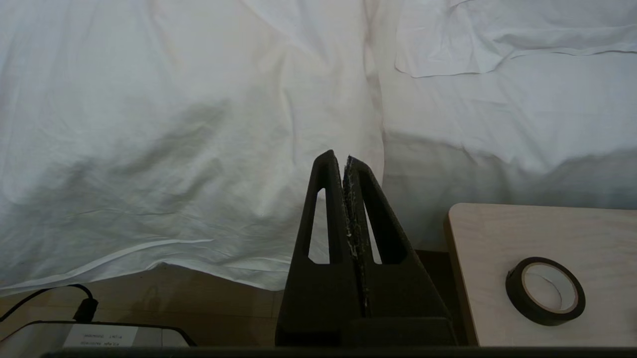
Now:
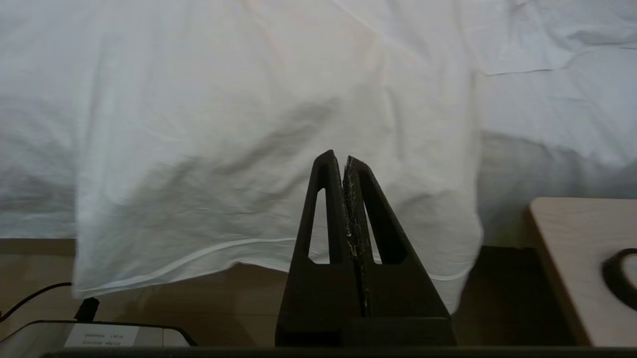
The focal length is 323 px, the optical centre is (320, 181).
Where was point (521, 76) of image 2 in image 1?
[447, 79]
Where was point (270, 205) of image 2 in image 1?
[178, 206]
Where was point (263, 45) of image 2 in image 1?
[162, 46]
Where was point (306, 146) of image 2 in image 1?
[202, 148]
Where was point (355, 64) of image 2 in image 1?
[251, 66]
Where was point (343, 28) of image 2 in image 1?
[247, 29]
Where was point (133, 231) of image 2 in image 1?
[39, 230]
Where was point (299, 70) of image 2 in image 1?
[194, 72]
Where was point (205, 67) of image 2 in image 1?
[103, 68]
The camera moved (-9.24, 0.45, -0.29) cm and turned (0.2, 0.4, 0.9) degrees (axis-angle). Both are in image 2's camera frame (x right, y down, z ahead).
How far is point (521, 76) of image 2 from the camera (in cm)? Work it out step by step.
Same point in image 1: (447, 79)
Lens distortion: small
With the camera's turn undone = (447, 79) rotated by (-0.2, -0.4, -0.9) degrees = (443, 79)
Disparity in x = 443 - 521 = -78 px
Pixels from centre = 443 - 320 = 123 px
Depth = (focal length * move right - pixels from centre * move ahead) / disparity = (323 * (-9.24) - 123 * (-0.29)) / (-78) = (-2984.52 - (-35.67)) / (-78) = -2948.85 / (-78) = 37.8 cm
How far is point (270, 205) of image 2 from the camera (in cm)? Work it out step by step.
Same point in image 1: (178, 206)
Lens distortion: small
With the camera's turn undone = (178, 206) rotated by (-0.2, -0.4, -0.9) degrees = (176, 209)
Disparity in x = 176 - 270 = -94 px
Pixels from centre = 176 - 320 = -144 px
Depth = (focal length * move right - pixels from centre * move ahead) / disparity = (323 * (-9.24) - (-144) * (-0.29)) / (-94) = (-2984.52 - 41.76) / (-94) = -3026.28 / (-94) = 32.2 cm
